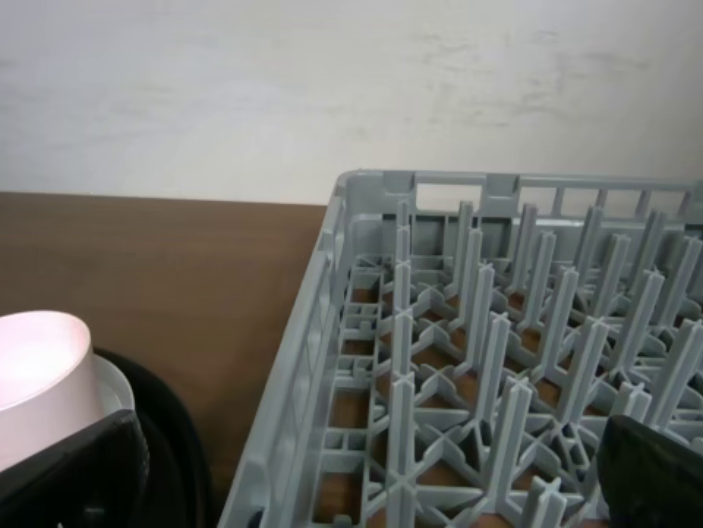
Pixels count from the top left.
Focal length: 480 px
**How far away from the viewer does the spot at pixel <172, 257> sit? Tell me briefly.**
Roughly 0.523 m from the viewpoint.

**Find out if the spot at pixel <539, 81> is farther than 0.25 m from the camera
(Y/N)**
Y

**Say how far the spot at pixel <596, 60> is from the spot at pixel <314, 106>. Answer in a sentence.**
It's about 0.324 m.

**From the camera, how far is the spot at pixel <126, 46>? Answer in a sentence.**
That's 0.573 m.

